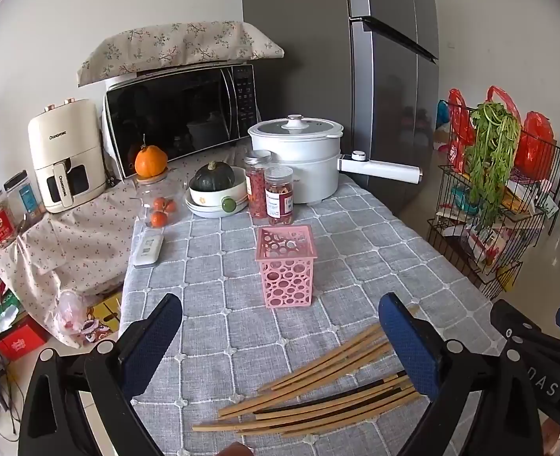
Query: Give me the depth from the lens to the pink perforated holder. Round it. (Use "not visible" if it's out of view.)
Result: 30 cm
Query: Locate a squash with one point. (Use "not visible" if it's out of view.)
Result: (212, 178)
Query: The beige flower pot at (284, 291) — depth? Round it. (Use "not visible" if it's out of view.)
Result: not visible
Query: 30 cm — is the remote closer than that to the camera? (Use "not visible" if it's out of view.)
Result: no
